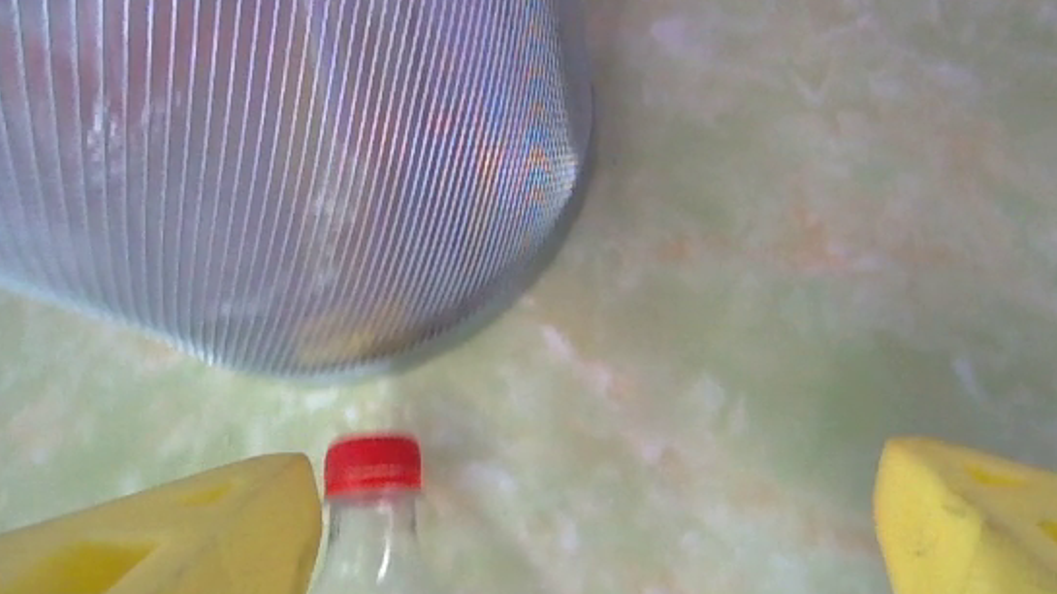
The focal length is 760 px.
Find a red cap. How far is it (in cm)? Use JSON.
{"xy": [367, 461], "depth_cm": 23.2}
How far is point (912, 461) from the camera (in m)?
0.08
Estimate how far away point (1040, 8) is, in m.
0.32
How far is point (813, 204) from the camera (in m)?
0.29
